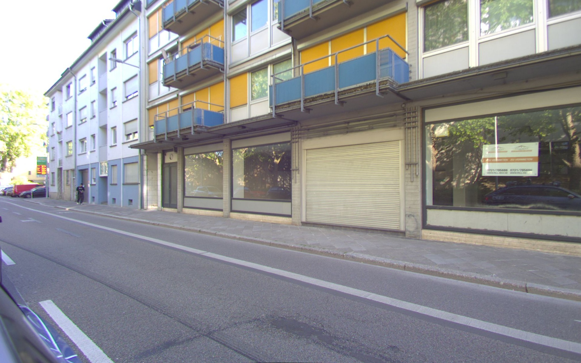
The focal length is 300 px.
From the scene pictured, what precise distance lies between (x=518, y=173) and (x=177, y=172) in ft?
46.7

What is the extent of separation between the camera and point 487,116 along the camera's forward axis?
6905 millimetres

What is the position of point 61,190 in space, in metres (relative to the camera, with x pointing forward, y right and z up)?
(34.22, -25.46, -1.06)

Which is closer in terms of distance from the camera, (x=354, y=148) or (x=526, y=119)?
(x=526, y=119)

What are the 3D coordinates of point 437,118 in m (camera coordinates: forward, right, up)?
(7.60, 3.82, 1.53)

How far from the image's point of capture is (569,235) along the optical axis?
19.7 ft

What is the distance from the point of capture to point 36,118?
7774cm

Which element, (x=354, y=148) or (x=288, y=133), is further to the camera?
(x=288, y=133)

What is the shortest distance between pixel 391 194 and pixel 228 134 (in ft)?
24.5

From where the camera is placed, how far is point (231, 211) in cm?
1305

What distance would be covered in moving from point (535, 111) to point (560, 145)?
832 centimetres

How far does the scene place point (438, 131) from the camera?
29.8ft

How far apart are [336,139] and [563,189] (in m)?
15.1

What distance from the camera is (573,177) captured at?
16.1 m

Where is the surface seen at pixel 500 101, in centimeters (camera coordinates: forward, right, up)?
(670, 477, 171)

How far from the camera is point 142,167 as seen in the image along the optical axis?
61.9 ft

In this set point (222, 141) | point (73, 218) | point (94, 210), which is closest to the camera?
point (222, 141)

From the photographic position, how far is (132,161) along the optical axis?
19.9 m

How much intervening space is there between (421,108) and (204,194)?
40.3ft

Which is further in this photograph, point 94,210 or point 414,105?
point 94,210

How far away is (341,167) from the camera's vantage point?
9.46 metres

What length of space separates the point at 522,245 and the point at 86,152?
99.9 ft

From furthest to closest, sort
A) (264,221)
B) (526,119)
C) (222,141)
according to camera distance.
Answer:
1. (222,141)
2. (264,221)
3. (526,119)
